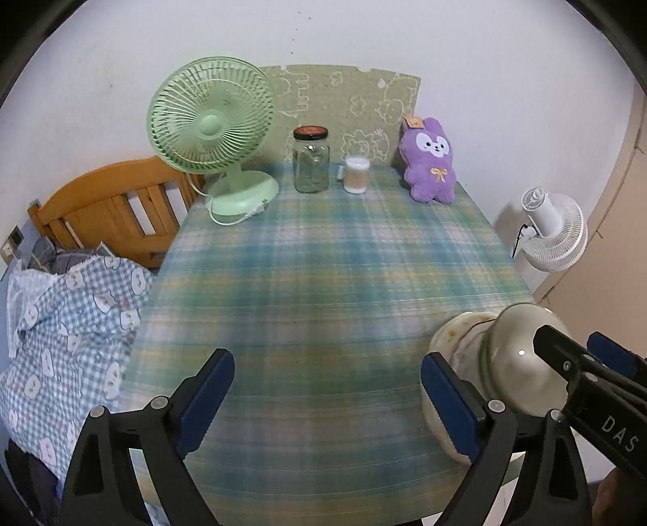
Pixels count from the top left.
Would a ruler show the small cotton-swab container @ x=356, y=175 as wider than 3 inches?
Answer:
no
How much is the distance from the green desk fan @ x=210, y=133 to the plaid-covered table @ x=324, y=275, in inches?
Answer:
11.3
